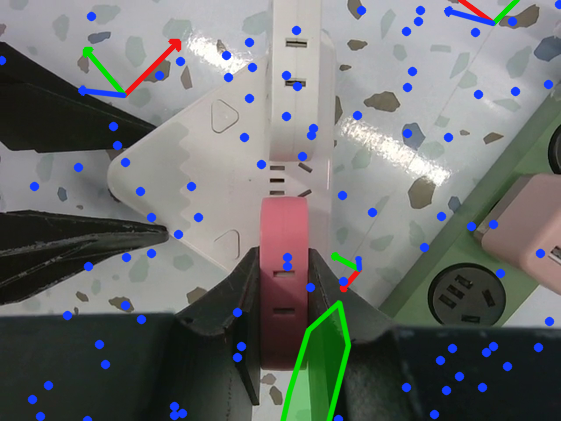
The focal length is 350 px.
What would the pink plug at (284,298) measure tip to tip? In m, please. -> 0.06m
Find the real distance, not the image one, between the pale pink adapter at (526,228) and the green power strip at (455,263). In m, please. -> 0.05m
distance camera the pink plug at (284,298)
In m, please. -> 0.11m
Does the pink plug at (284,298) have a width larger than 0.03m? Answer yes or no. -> no
